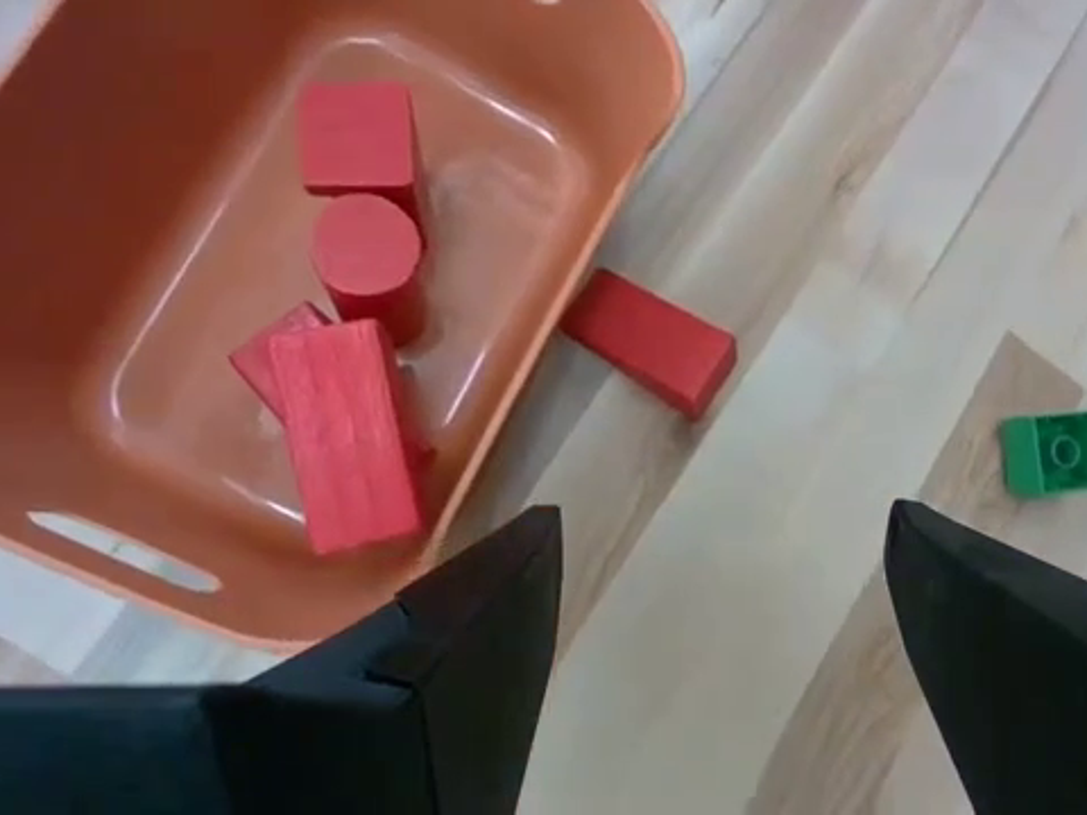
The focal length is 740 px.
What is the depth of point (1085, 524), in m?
0.320
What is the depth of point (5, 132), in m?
0.182
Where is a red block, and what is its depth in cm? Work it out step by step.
Position in the image: (635, 329)
Opposite edges: (627, 373), (673, 306)
Size in pixels = √((673 - 627)² + (373 - 306)²) = 81 px
Physical size ≈ 3.0 cm
Distance = focal length · physical size / size in pixels = 740 · 3.0 / 81 = 27.4 cm
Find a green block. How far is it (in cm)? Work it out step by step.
Position in the image: (1051, 453)
Opposite edges: (1048, 418), (1056, 492)
Size in pixels = √((1056 - 1048)² + (492 - 418)²) = 74 px
Physical size ≈ 3.1 cm
Distance = focal length · physical size / size in pixels = 740 · 3.1 / 74 = 31.0 cm
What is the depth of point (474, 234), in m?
0.271
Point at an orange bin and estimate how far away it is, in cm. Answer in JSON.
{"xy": [121, 211], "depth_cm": 22.4}
